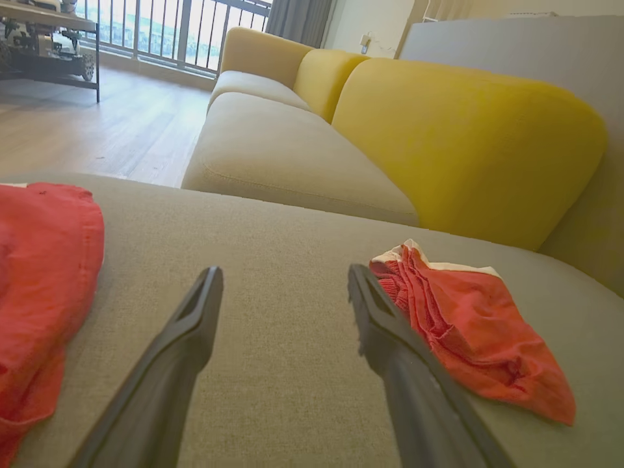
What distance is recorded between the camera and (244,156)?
711mm

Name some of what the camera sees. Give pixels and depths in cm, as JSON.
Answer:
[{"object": "folded garment", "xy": [472, 325], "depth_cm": 28.6}]

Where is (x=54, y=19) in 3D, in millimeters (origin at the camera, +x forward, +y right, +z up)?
(1539, -1345, 1131)

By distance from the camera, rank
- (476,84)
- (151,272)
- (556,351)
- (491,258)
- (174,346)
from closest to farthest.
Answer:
(174,346), (151,272), (556,351), (491,258), (476,84)

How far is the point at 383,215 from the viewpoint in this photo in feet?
2.519

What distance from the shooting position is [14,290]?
17.5 cm

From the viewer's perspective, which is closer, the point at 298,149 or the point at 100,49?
the point at 298,149

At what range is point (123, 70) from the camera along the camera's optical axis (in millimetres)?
3230

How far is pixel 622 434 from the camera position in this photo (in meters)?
0.290

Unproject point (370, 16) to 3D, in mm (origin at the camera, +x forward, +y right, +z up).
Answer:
(2298, 410, 1522)

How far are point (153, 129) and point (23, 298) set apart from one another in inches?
76.69

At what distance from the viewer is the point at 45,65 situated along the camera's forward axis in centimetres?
211.1

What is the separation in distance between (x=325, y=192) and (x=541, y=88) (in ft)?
1.651

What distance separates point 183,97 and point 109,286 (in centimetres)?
308.6

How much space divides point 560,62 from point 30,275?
126.8cm

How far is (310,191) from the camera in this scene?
70.6 centimetres

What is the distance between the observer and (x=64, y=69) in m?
2.192

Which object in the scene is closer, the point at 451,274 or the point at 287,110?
the point at 451,274
